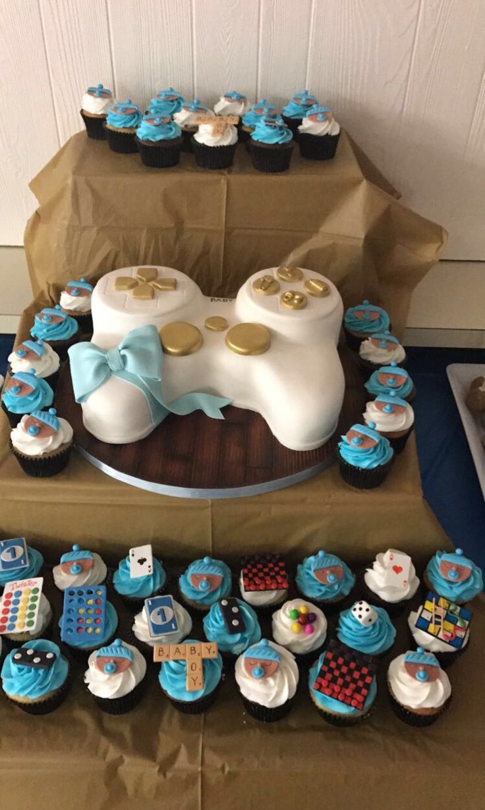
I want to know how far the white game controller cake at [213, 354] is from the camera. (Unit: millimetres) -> 1085 millimetres
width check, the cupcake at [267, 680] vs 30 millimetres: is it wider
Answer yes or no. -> Yes
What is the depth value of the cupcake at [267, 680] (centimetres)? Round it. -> 97 centimetres
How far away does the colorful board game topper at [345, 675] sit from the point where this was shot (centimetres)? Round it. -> 99 centimetres
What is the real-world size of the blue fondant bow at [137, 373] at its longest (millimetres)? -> 188 millimetres
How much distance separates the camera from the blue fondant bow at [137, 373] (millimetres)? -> 1038 millimetres
